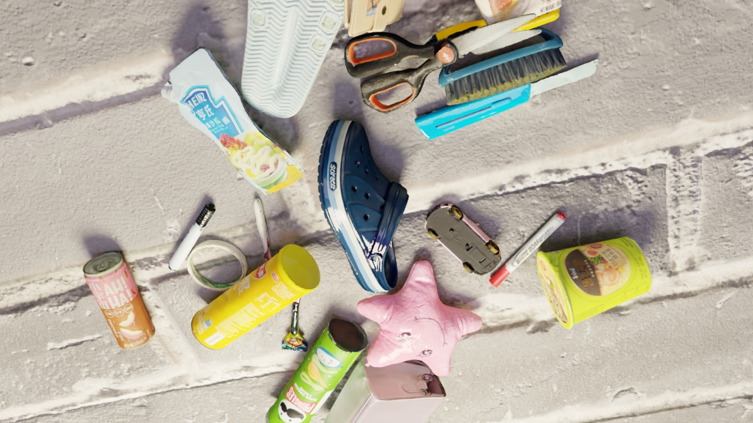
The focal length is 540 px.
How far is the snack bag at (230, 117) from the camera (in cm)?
66.2
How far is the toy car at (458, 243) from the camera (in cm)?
75.1
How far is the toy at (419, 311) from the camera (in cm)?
81.1
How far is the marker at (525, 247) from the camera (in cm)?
76.9
